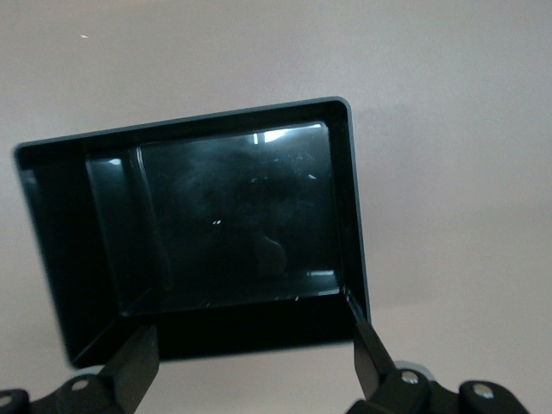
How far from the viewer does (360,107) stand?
39.6 centimetres

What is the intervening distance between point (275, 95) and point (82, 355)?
371 mm

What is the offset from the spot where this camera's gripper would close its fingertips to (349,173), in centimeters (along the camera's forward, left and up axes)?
(16.6, -8.1, 9.4)

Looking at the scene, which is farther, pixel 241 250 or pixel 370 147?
pixel 241 250

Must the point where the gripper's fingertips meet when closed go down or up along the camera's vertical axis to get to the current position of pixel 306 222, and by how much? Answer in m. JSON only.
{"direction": "up", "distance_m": 0.042}

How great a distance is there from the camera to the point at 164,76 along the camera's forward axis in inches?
15.61

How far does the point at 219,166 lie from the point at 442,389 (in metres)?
0.350

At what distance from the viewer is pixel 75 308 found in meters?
0.375

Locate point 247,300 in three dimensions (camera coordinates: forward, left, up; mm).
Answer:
(442, 41, -122)

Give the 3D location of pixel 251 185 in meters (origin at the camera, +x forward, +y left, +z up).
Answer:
(0.416, 0.033, 0.029)

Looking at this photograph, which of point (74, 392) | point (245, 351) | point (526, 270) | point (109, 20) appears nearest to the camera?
point (74, 392)

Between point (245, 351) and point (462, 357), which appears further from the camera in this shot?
point (462, 357)

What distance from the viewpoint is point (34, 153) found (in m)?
0.337

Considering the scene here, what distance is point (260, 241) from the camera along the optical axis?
16.88 inches

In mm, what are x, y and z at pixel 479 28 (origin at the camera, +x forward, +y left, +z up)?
(376, -229, 206)

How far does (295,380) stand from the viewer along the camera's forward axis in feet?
1.506

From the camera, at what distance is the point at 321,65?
1.277ft

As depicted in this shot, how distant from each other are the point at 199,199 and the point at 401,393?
1.175ft

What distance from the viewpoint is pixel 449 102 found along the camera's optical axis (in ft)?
1.283

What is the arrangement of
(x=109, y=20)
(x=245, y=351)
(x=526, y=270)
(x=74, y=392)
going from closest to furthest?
(x=74, y=392) < (x=245, y=351) < (x=109, y=20) < (x=526, y=270)

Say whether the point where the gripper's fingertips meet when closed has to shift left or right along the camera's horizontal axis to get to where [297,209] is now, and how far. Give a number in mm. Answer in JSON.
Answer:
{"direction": "right", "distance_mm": 35}

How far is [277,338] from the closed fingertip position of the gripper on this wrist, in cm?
21.2

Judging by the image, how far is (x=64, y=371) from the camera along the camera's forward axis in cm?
46.9

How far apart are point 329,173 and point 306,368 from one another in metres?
0.267

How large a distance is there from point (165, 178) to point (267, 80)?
0.174 m

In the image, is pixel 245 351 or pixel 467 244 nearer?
pixel 245 351

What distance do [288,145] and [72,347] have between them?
1.097 ft
